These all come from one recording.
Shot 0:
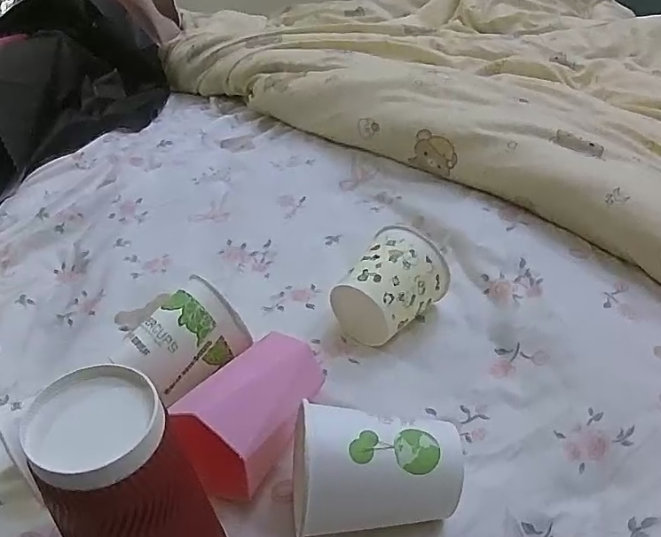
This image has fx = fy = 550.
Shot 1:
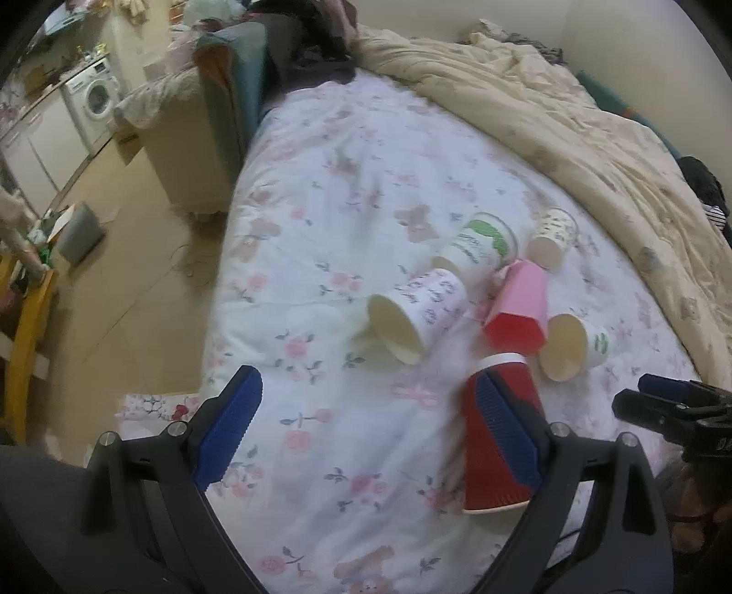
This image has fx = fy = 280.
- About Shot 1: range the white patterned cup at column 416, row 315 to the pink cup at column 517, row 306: 106 millimeters
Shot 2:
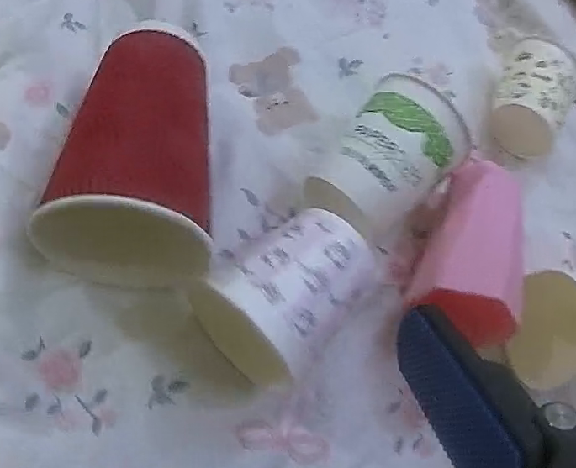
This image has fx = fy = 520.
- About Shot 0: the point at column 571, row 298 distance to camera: 403 millimeters
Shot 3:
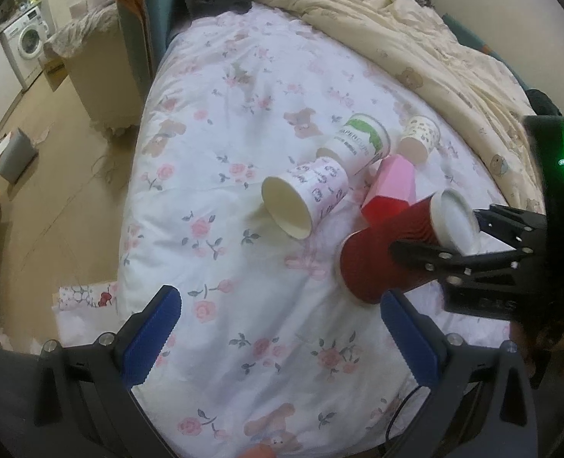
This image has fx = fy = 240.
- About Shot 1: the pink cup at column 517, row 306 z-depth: 237 millimeters
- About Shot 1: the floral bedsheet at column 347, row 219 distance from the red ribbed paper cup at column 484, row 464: 297 millimeters
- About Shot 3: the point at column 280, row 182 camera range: 208 millimeters
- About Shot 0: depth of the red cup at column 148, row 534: 188 millimeters
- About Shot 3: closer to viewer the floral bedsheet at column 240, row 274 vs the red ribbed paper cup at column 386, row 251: the red ribbed paper cup
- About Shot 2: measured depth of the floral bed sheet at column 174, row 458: 231 millimeters
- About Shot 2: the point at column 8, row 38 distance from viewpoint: 274 millimeters
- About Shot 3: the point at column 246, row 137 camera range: 292 millimeters
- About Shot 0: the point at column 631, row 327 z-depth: 372 millimeters
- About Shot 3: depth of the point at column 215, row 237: 233 millimeters
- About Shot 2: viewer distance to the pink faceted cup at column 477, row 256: 259 millimeters
